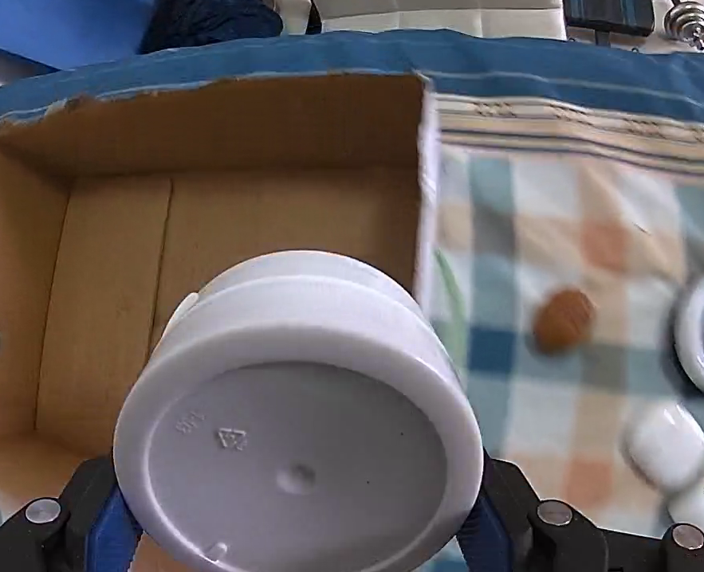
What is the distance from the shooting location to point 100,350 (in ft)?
1.223

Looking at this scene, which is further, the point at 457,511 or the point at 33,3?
the point at 33,3

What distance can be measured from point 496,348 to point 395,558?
22.7 centimetres

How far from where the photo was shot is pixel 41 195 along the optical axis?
0.375 meters

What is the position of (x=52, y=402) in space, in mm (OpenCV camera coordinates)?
(-273, 108, 377)

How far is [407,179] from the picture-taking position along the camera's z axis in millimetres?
332

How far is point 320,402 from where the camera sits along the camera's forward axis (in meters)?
0.086

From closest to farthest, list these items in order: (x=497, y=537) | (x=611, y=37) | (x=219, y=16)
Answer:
(x=497, y=537)
(x=219, y=16)
(x=611, y=37)

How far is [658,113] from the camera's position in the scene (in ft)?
0.936

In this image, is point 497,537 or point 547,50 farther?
point 547,50

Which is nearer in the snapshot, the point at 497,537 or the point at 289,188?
the point at 497,537

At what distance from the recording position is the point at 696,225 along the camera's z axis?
273 millimetres

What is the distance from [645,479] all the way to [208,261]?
13.90 inches

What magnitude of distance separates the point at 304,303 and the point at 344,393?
17mm

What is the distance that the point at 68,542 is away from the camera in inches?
2.65

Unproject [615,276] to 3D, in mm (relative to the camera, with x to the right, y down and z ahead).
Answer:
(175, -6, 288)

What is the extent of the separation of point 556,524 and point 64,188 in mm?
471

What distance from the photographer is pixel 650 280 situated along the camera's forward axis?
28.1 cm

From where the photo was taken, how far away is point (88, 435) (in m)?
0.361

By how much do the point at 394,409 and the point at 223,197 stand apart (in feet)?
1.031

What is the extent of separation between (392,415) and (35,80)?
0.640 m

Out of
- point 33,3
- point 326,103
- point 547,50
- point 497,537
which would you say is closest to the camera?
point 497,537

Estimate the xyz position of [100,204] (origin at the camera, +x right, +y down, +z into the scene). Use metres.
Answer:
(-0.227, -0.076, 0.398)
